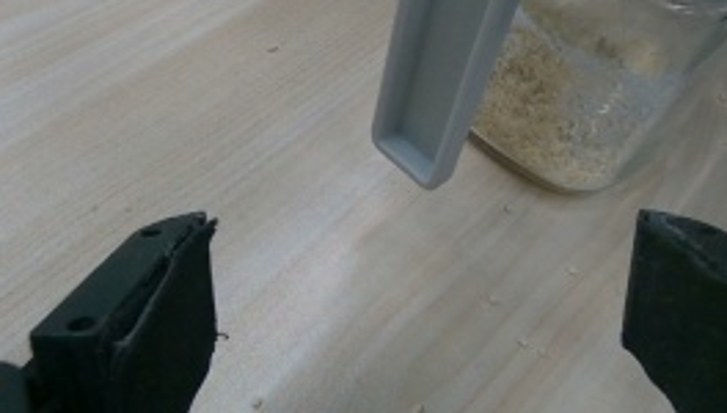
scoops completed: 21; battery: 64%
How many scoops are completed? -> 21 scoops are completed.
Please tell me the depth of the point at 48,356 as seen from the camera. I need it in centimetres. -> 6.4 centimetres.
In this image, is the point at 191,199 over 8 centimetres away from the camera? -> Yes.
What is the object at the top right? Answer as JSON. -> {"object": "clear container with a grey handle"}
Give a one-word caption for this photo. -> Container
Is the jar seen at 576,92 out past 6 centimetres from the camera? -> Yes.
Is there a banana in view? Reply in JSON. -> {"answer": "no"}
